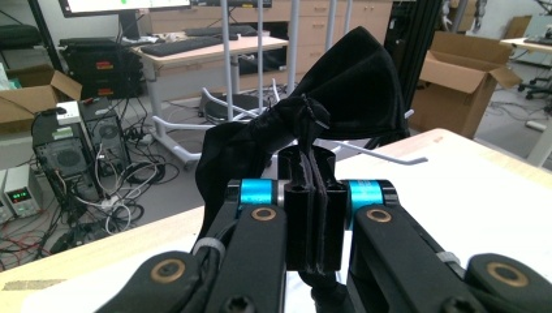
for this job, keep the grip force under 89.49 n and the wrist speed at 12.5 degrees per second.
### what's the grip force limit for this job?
89.49 n

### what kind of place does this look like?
it looks like a cluttered lab or workshop with desks, equipment and cables.

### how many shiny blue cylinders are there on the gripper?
there are two shiny blue cylinders on the gripper.

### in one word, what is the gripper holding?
fabric

### hey which is further back, the spot at pixel (468, 211) or the bunched black cloth at (352, 84)
Farther: the spot at pixel (468, 211)

### how far between the bunched black cloth at (352, 84) and the spot at pixel (212, 13)
I need it in cm.
roughly 246.1 centimeters

